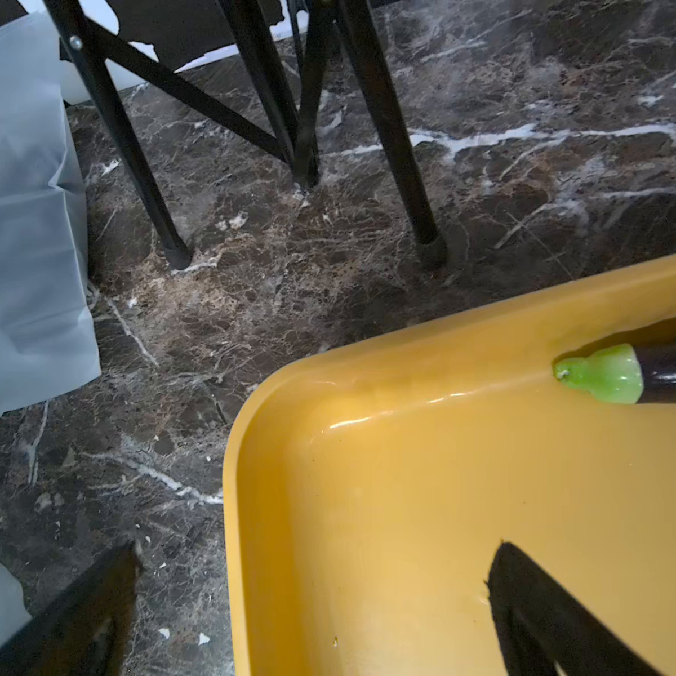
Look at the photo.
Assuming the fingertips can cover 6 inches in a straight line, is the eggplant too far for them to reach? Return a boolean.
true
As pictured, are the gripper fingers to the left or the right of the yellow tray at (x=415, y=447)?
left
